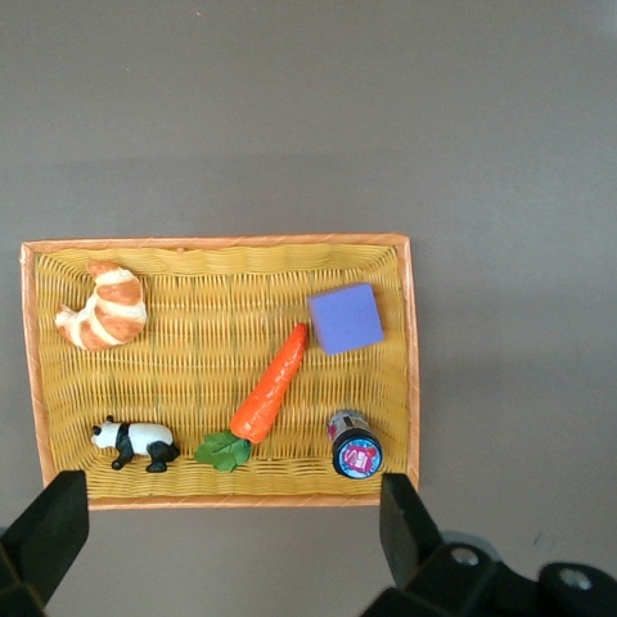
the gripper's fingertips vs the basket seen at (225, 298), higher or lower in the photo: Lower.
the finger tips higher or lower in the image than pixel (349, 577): Higher.
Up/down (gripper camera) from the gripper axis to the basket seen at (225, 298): Up.
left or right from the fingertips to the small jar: Right.
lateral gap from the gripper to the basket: 3 cm to the left.
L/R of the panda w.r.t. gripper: Left.
